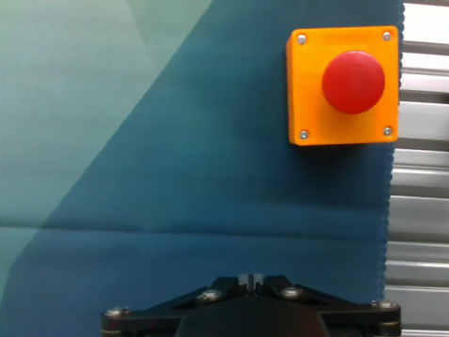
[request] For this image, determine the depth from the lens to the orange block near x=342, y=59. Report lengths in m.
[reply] The depth is 0.266 m.
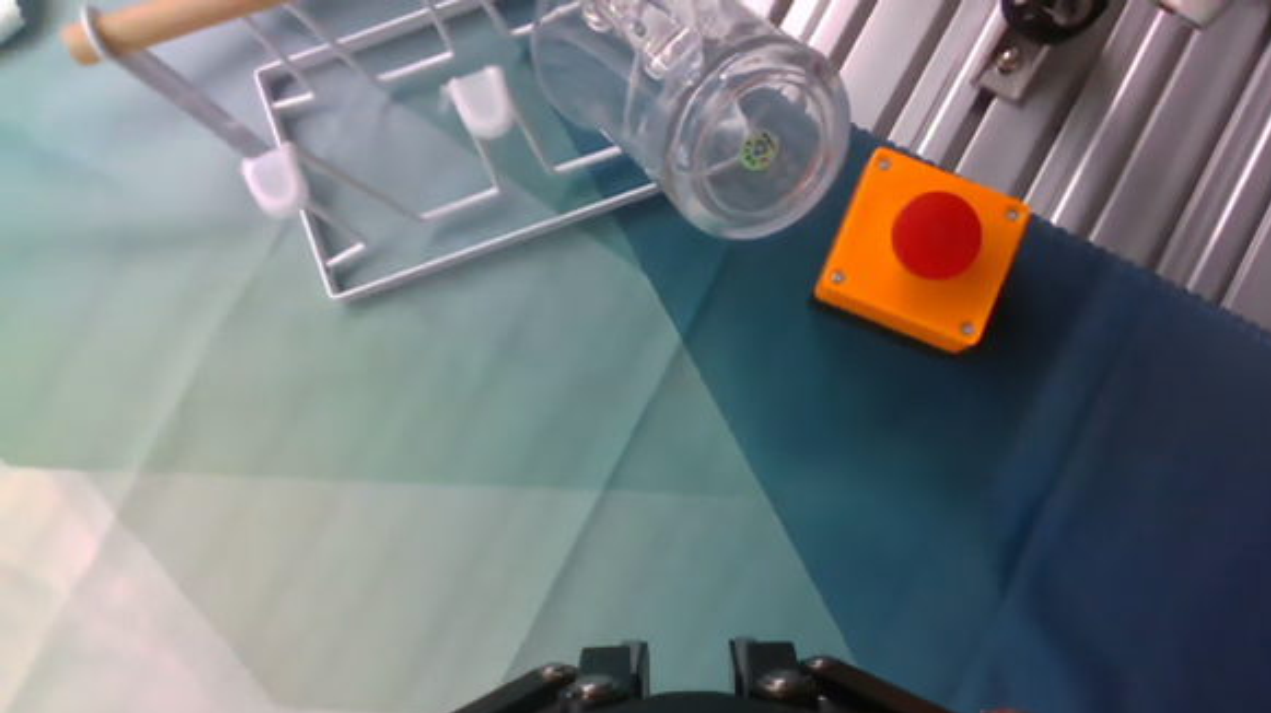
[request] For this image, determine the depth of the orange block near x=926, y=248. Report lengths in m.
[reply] The depth is 0.441 m.
